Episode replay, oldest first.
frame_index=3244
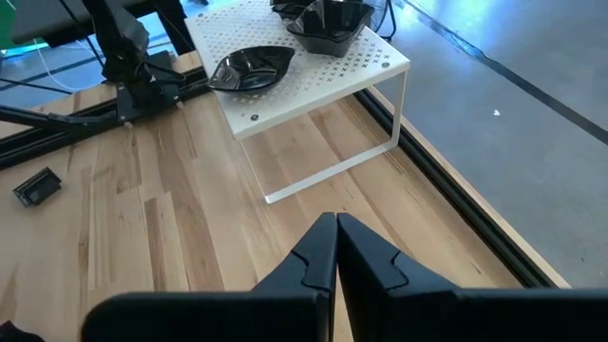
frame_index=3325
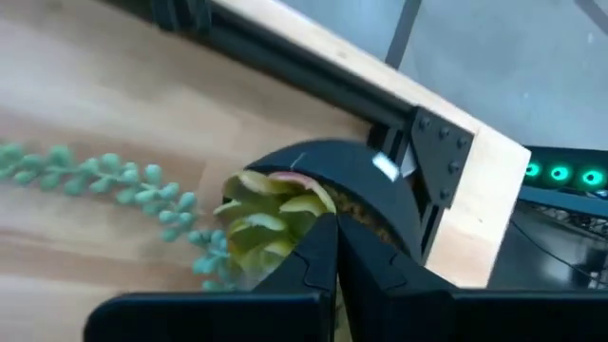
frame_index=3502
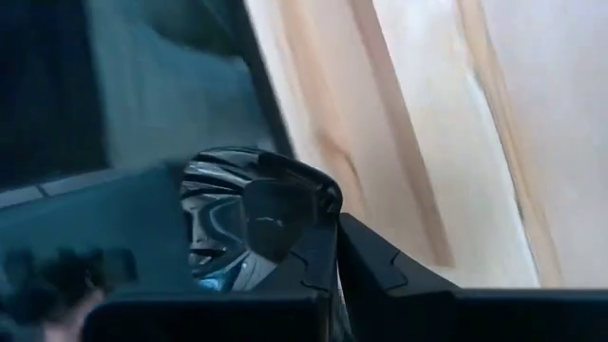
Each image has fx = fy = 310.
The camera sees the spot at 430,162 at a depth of 15 cm.
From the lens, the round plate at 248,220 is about 13 cm away.
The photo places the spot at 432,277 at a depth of 6 cm.
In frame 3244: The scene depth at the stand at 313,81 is 37 cm.
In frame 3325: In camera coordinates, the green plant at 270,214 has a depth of 13 cm.
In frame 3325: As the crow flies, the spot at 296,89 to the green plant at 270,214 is 10 cm.
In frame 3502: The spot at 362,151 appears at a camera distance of 18 cm.
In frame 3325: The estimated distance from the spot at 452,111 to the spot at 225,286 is 22 cm.
